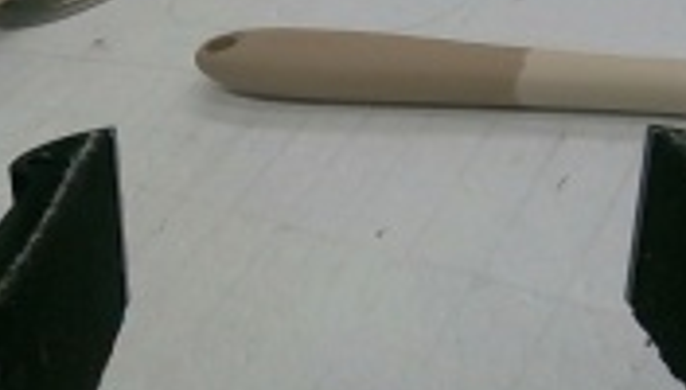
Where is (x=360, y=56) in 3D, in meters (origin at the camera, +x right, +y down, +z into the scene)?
(0.005, -0.039, 0.237)

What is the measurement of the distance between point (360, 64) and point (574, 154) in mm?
65

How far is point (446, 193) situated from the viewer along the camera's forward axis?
0.21 metres

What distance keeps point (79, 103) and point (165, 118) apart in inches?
2.00

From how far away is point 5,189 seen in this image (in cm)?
29.0

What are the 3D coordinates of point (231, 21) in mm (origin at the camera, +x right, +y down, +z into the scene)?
(-43, -66, 319)

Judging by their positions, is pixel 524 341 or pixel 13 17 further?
pixel 13 17

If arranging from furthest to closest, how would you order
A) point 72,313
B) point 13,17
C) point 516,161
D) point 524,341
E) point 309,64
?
point 13,17, point 309,64, point 516,161, point 524,341, point 72,313

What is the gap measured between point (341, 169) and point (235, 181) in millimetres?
33

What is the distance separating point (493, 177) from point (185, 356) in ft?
0.28

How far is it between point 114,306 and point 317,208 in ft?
0.41

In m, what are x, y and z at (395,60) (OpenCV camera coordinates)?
(0.014, -0.037, 0.231)

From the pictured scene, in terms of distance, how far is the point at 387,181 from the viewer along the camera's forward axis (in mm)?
222

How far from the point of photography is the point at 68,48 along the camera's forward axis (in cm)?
35.8

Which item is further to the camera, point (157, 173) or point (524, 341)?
point (157, 173)

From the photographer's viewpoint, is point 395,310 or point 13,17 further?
point 13,17

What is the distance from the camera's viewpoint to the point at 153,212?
0.817 feet

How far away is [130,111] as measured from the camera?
0.30m

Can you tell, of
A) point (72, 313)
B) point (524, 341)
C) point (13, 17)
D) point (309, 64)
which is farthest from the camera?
point (13, 17)

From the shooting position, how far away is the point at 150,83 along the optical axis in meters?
0.31

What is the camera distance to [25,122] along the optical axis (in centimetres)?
32.1

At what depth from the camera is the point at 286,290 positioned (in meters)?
0.21

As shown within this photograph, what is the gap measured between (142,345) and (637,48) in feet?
0.49
